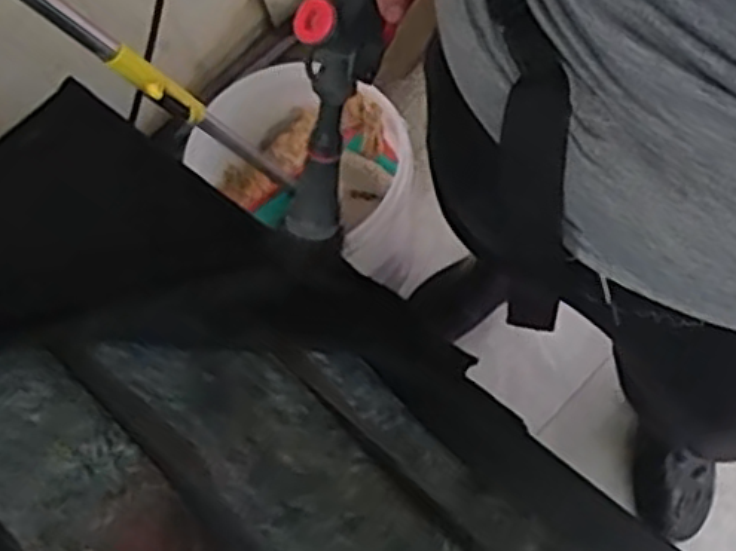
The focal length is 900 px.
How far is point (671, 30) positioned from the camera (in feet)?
0.974

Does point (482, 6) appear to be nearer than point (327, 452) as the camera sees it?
Yes

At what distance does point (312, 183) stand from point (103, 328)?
0.721ft

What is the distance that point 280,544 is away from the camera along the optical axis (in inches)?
26.84

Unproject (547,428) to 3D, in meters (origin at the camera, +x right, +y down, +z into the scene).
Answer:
(0.267, 0.223, 1.333)

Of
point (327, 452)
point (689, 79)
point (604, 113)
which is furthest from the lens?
point (327, 452)

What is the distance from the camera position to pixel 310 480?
705 millimetres

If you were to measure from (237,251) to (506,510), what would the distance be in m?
0.313

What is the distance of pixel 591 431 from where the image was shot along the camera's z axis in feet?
4.343

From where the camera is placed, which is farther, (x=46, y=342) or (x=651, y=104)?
(x=46, y=342)

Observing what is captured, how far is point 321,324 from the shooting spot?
0.754m

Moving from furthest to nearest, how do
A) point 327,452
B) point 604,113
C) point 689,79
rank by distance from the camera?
point 327,452 > point 604,113 > point 689,79

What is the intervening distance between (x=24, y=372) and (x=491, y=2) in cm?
54.3

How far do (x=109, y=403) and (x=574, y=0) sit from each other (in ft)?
1.859

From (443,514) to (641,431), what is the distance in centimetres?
73.7

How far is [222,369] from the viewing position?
74.5 cm

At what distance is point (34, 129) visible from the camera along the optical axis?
0.912 meters

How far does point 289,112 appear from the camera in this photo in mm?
1304

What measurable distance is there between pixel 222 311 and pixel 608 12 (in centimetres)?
47.9

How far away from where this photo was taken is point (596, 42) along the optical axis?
0.324 metres

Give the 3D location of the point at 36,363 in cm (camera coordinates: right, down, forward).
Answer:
(-27.3, 7.1, 76.9)

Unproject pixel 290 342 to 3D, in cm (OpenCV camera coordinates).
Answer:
(-6.2, 5.4, 74.8)

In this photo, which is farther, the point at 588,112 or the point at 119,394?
the point at 119,394
